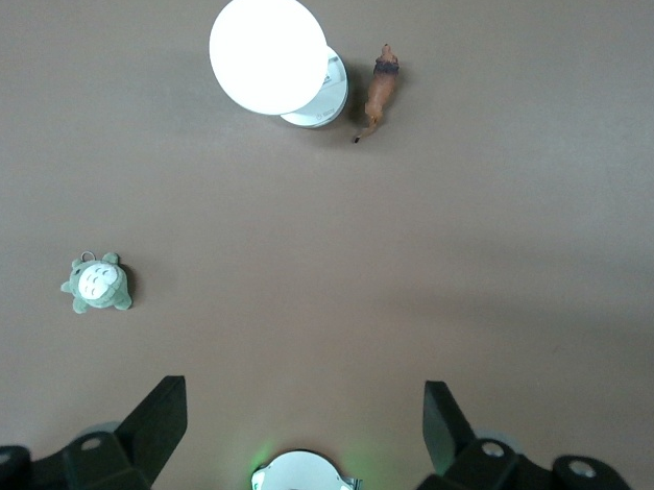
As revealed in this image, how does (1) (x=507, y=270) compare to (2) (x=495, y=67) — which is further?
(1) (x=507, y=270)

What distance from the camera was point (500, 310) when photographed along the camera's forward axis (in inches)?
25.47

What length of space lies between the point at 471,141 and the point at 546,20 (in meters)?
0.19

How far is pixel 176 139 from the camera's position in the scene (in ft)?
2.11

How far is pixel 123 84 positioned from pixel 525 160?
2.060 feet

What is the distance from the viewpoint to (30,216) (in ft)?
2.26

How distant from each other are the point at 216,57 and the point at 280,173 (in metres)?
0.26

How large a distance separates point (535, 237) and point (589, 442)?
37.6 centimetres

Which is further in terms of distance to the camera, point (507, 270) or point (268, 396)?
point (268, 396)

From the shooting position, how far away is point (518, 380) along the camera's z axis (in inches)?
26.23

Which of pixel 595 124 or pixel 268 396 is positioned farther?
pixel 268 396

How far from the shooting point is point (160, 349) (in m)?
0.72

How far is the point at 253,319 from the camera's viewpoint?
0.69 metres

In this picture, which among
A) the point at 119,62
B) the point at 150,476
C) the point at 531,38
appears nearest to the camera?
the point at 150,476

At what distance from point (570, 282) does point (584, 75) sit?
0.31 m

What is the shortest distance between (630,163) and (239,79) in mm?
568

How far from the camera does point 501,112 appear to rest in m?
0.59

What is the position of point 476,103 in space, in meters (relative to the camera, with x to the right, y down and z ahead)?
(0.220, -0.208, 0.593)

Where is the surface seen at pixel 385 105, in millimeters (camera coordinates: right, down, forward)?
(87, -208, 606)

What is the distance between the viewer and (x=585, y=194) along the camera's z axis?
60.2 centimetres

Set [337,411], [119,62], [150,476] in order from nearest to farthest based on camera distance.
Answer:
[150,476] → [119,62] → [337,411]

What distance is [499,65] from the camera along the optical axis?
0.58m

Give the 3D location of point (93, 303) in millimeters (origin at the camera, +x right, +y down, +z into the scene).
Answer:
(-374, 94, 645)
